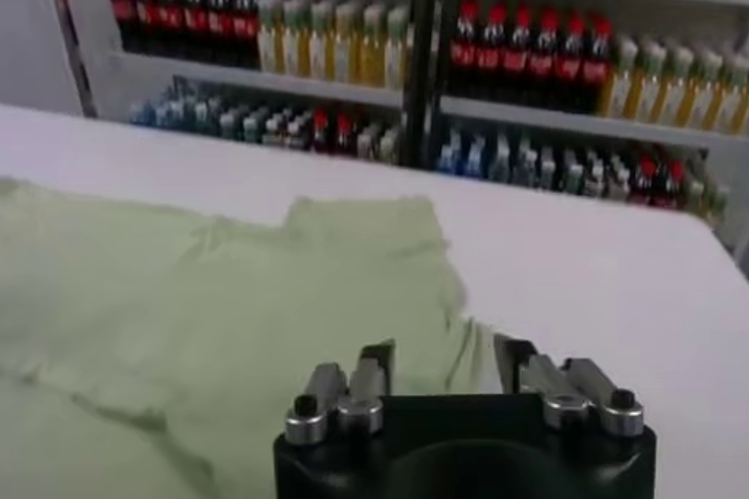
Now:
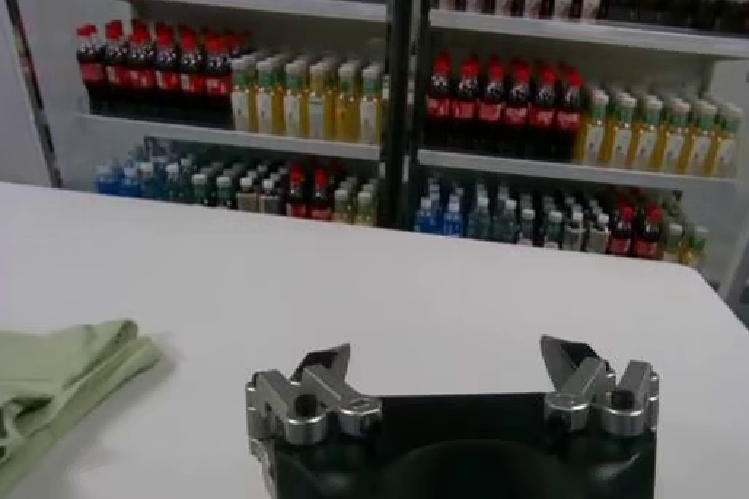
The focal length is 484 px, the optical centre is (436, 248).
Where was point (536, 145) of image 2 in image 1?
[561, 96]
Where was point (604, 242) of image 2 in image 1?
[623, 197]
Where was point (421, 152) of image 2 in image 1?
[444, 100]
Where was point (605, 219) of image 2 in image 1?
[626, 175]
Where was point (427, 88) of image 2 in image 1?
[453, 33]
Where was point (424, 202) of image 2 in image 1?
[445, 150]
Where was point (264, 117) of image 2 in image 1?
[290, 59]
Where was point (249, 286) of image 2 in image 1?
[274, 216]
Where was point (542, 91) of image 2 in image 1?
[570, 40]
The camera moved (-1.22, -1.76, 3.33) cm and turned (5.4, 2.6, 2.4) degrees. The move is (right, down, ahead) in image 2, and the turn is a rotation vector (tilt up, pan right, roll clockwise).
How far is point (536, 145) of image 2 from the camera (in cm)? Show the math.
Match in image 1: (561, 96)
Lens distortion: small
Without the rotation = (561, 96) rotated by (-5.4, -2.6, -2.4) degrees = (530, 142)
Parallax in x = 530 − 536 = -6 px, too small to triangulate
Depth by eye ≈ 135.3 cm
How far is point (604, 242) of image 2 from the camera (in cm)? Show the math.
Match in image 1: (623, 197)
Lens distortion: small
Without the rotation = (623, 197) rotated by (-5.4, -2.6, -2.4) degrees = (596, 236)
Parallax in x = 596 − 604 = -8 px, too small to triangulate
Depth by eye ≈ 140.0 cm
